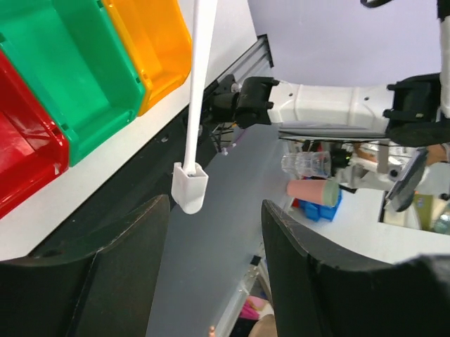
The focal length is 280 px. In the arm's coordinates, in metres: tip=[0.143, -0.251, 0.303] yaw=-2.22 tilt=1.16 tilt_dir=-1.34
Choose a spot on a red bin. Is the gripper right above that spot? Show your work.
Red bin: at (33, 144)
Going straight down, the gripper lands at: (187, 199)
Gap right in the picture ≈ 0.018 m (as if seen from straight overhead; perspective puts the point's pixel left of the landing spot)
Gap up in the picture ≈ 0.030 m
Picture right, in the arm's axes = (cos(yaw), sin(yaw)) = (cos(-2.22), sin(-2.22)) = (-0.605, -0.797)
Picture up, in the arm's axes = (-sin(yaw), cos(yaw)) = (0.797, -0.605)
Move = gap right × picture right + gap up × picture up = 0.018 × (-0.605, -0.797) + 0.030 × (0.797, -0.605) = (0.013, -0.032) m
New position = tip + move = (0.143, -0.251) + (0.013, -0.032) = (0.156, -0.283) m
Distance to move = √(0.013² + (-0.032)²) = 0.035 m
Lined up (within 0.02 m)? 0.035 ≥ 0.02, so no
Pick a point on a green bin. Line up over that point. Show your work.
Green bin: at (63, 45)
Going straight down, the gripper lands at: (187, 199)
Gap right in the picture ≈ 0.061 m (as if seen from straight overhead; perspective puts the point's pixel left of the landing spot)
Gap up in the picture ≈ 0.153 m
Picture right, in the arm's axes = (cos(yaw), sin(yaw)) = (cos(-2.22), sin(-2.22)) = (-0.605, -0.797)
Picture up, in the arm's axes = (-sin(yaw), cos(yaw)) = (0.797, -0.605)
Move = gap right × picture right + gap up × picture up = 0.061 × (-0.605, -0.797) + 0.153 × (0.797, -0.605) = (0.085, -0.141) m
New position = tip + move = (0.143, -0.251) + (0.085, -0.141) = (0.228, -0.392) m
Distance to move = √(0.085² + (-0.141)²) = 0.165 m
Lined up already (within 0.02 m)? 0.165 ≥ 0.02, so no
